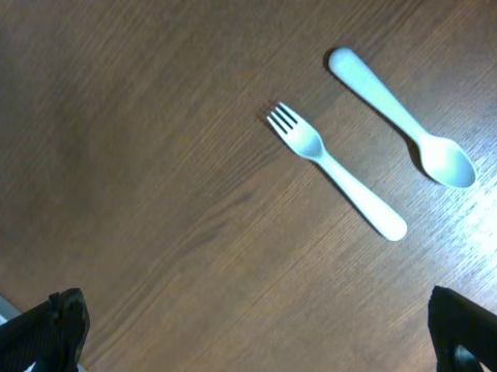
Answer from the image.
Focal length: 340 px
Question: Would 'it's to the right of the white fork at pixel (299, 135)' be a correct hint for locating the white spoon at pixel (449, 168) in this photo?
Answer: yes

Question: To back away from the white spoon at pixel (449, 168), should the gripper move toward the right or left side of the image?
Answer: left

